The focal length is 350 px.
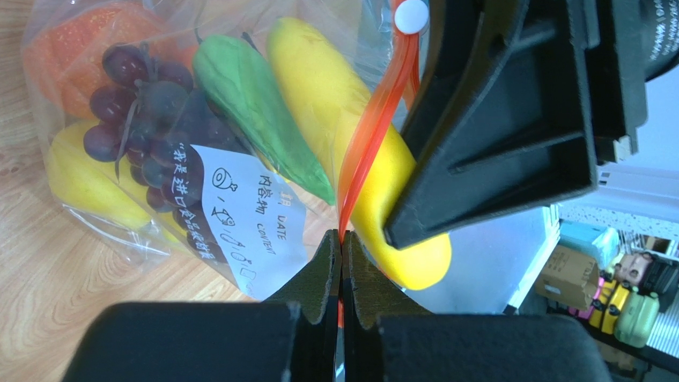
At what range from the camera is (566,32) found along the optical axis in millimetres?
114

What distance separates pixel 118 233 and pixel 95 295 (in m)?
0.06

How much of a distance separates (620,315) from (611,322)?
113mm

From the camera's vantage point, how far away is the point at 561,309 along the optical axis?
3.74 metres

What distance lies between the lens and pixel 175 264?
32.2 cm

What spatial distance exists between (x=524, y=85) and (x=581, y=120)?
0.02 m

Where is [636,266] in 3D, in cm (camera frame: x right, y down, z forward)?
(307.2, 78.5, 351.7)

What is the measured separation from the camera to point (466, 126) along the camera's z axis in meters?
0.13

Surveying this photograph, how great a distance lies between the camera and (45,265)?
260 millimetres

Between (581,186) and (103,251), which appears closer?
(581,186)

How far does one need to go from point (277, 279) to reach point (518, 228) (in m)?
0.78

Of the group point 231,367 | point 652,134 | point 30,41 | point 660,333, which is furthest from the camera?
point 660,333

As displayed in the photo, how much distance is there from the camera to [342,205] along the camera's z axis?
13.8 cm

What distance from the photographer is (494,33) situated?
119 mm

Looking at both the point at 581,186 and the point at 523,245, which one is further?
the point at 523,245

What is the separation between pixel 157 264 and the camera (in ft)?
1.02

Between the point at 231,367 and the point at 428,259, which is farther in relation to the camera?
the point at 428,259

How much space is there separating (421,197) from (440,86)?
5.9cm

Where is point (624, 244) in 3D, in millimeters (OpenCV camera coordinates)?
(3024, 572, 3609)

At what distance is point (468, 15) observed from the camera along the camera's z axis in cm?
15.7

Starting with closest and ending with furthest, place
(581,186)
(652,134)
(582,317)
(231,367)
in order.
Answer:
(231,367) → (581,186) → (652,134) → (582,317)

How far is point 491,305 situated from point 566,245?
10.342 feet

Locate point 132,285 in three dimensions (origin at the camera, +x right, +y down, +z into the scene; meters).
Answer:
(-0.180, 0.082, 0.301)
